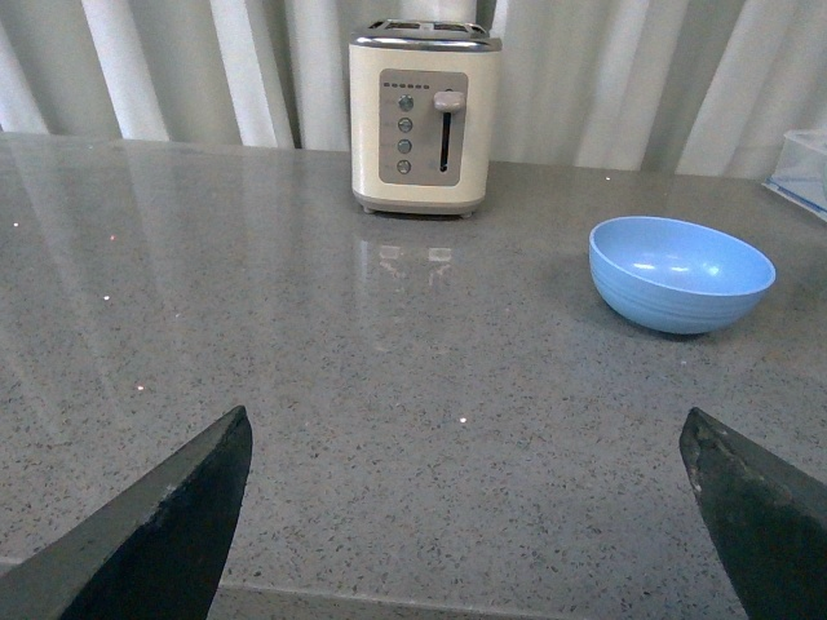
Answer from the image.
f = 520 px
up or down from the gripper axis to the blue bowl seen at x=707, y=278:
down
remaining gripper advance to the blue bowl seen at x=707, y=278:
12.6 inches
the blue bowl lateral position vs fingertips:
9.6 inches to the right
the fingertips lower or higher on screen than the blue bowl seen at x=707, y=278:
lower
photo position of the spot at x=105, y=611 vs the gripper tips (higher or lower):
lower
